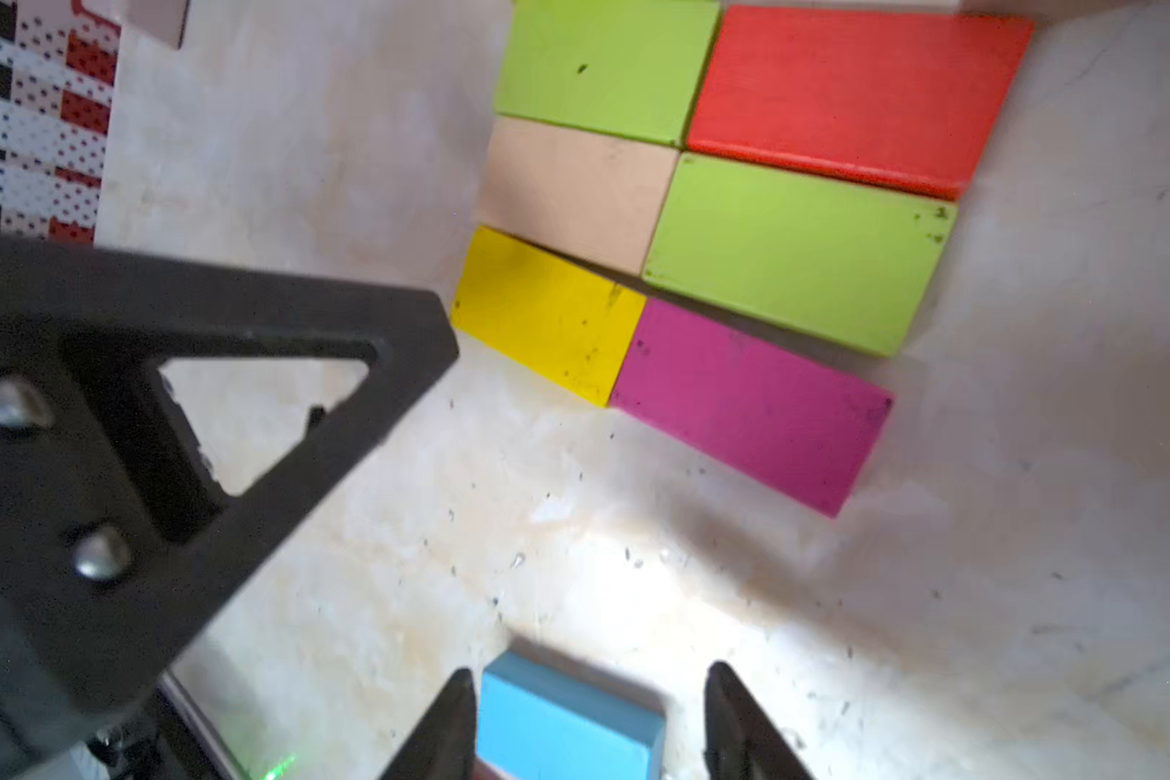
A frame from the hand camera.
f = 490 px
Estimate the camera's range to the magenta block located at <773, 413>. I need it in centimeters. 11.2 cm.
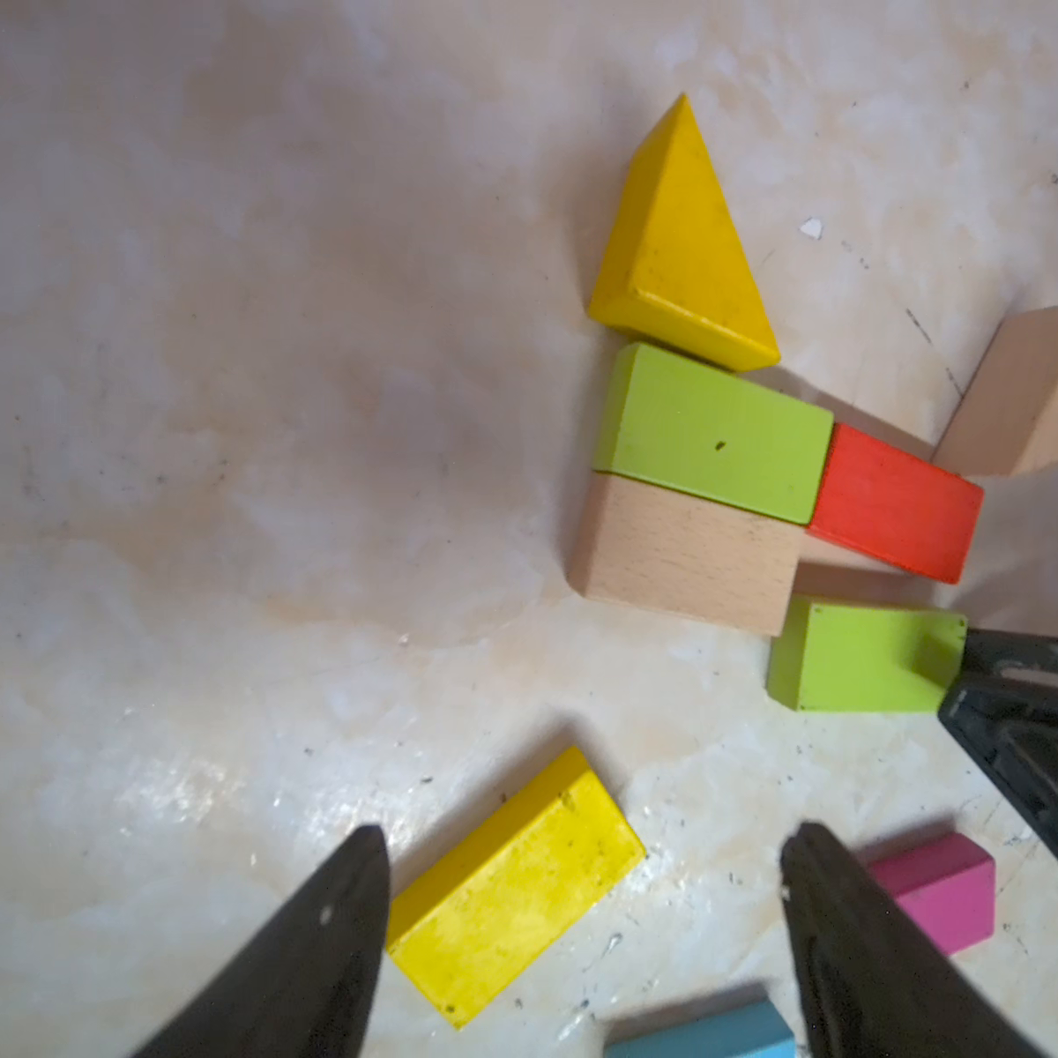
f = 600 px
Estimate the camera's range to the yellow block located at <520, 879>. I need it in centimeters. 14.6 cm.
